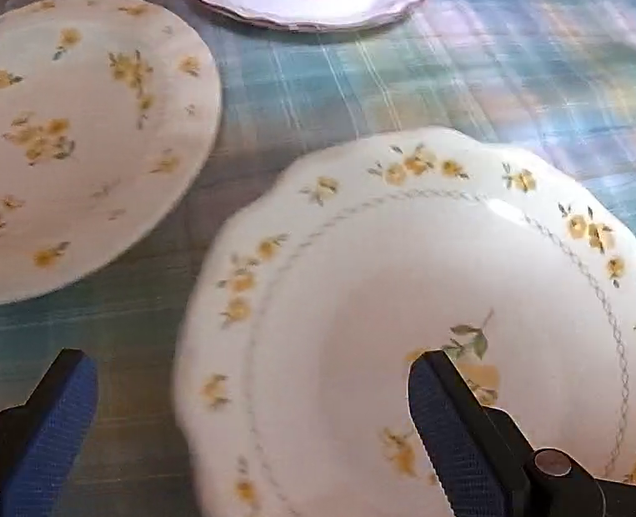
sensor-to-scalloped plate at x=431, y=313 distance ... 21.9 cm
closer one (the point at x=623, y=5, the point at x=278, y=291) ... The point at x=278, y=291
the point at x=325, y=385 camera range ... 20.1 cm
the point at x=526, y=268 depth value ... 22.5 cm
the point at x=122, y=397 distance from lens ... 19.6 cm
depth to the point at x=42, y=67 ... 25.9 cm
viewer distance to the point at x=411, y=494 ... 18.3 cm
